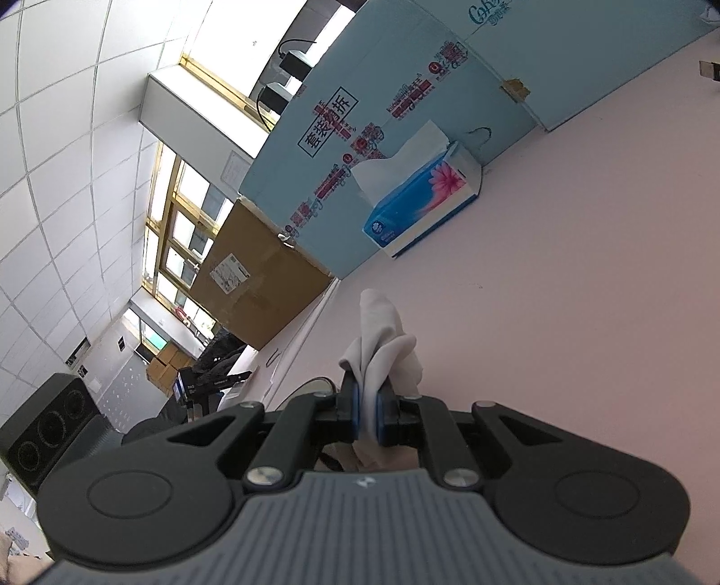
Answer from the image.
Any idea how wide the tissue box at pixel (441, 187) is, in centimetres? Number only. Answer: 6.8
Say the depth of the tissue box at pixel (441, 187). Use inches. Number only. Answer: 14.4
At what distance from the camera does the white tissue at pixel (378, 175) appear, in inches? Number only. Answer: 17.9
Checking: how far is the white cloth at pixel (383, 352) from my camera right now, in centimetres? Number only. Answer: 13.4
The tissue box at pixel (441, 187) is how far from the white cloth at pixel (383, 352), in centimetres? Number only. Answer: 28.8
